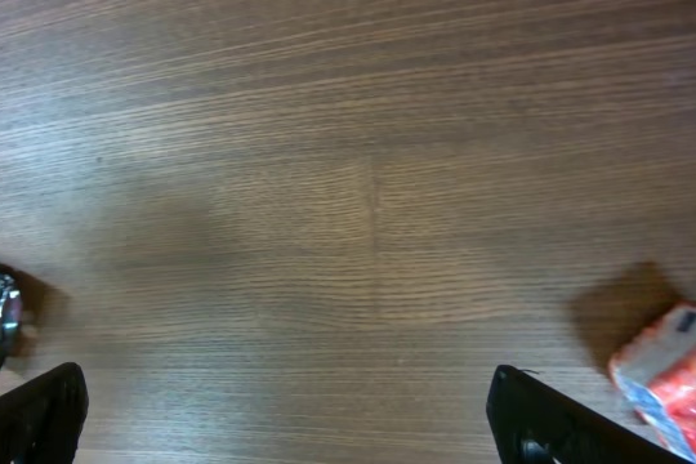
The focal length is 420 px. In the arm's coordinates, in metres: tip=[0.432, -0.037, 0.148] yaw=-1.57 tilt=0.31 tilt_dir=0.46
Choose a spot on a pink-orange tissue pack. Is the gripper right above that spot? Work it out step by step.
Pink-orange tissue pack: pixel (656, 366)
Going straight down, the gripper lands at: (326, 250)
Gap right in the image ≈ 0.162 m
Gap up in the image ≈ -0.045 m
Image right, in the arm's axes = (cos(yaw), sin(yaw)) = (cos(-1.57), sin(-1.57)) = (0.001, -1.000)
Image up, in the arm's axes = (-sin(yaw), cos(yaw)) = (1.000, 0.001)
Move = gap right · image right + gap up · image up = 0.162 · (0.001, -1.000) + (-0.045) · (1.000, 0.001) = (-0.045, -0.162) m
Goal = tip + move = (0.432, -0.037) + (-0.045, -0.162) = (0.387, -0.199) m
Distance to move = √((-0.045)² + (-0.162)²) = 0.168 m
Lined up (within 0.02 m)? 0.168 ≥ 0.02, so no
